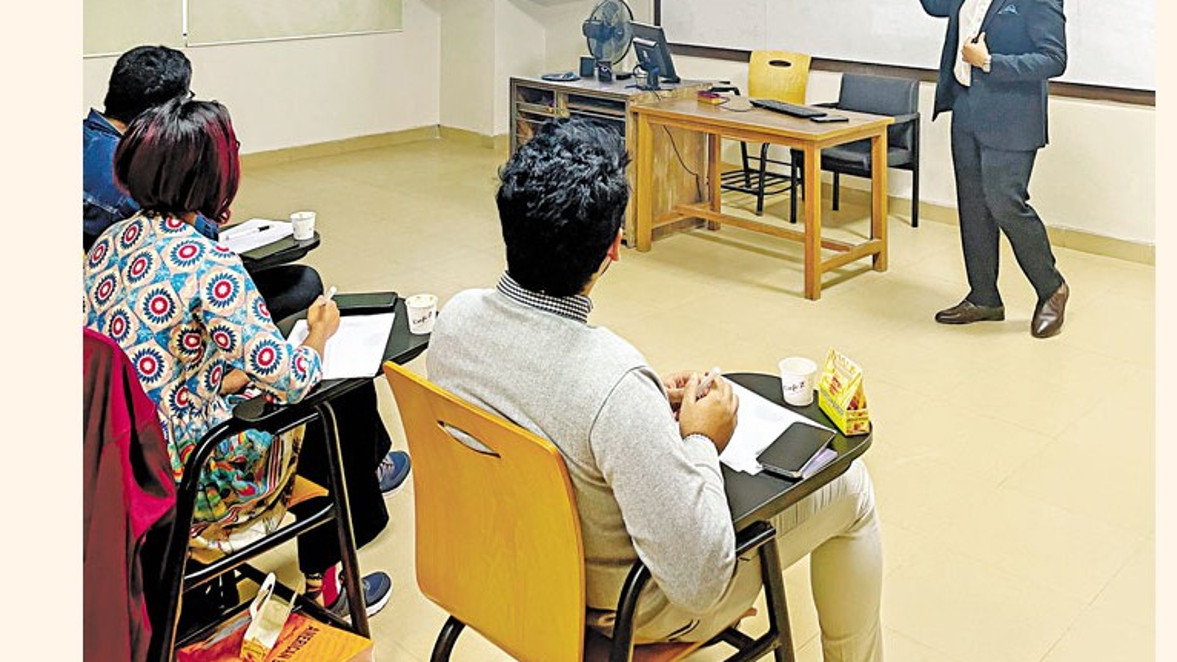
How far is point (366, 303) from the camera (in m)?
2.451
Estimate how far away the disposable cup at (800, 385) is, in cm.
192.9
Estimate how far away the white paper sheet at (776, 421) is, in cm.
184.9
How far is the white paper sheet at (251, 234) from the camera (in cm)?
300.0
